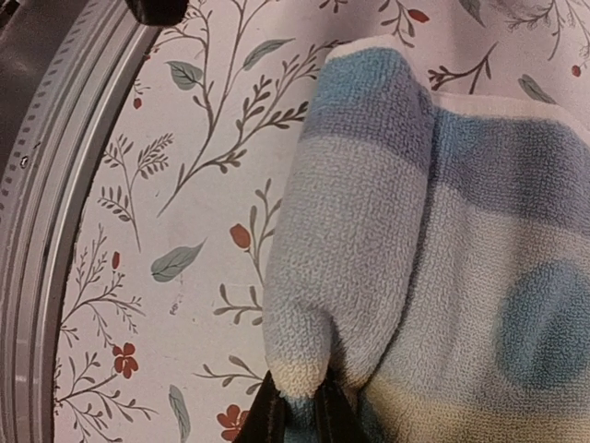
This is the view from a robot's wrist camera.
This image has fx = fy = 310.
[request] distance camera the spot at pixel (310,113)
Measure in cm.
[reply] 9.1
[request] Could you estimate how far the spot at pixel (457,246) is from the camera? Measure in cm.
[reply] 9.1
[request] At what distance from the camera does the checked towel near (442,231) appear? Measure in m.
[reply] 0.093
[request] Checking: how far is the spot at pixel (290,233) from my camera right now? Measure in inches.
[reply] 3.2
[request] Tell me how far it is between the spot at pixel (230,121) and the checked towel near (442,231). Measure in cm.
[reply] 9.9
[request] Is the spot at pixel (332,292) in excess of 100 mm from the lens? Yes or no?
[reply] no
